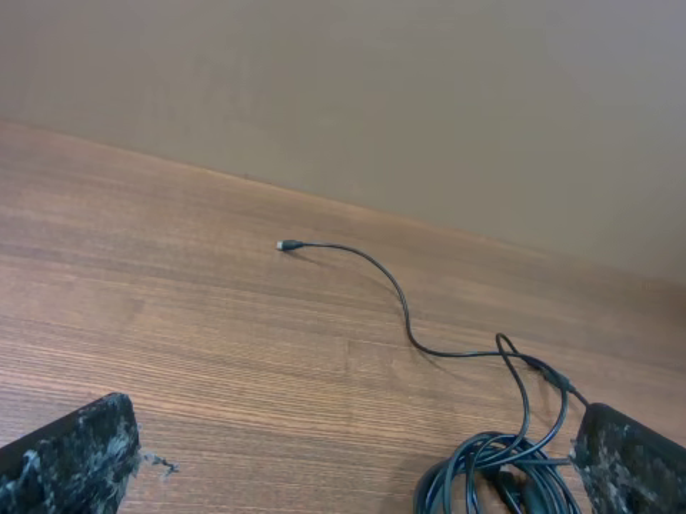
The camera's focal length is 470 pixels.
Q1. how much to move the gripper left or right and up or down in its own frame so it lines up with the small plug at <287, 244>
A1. 0.079 metres left, 0.127 metres down.

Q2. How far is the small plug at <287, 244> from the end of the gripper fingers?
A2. 0.397 metres.

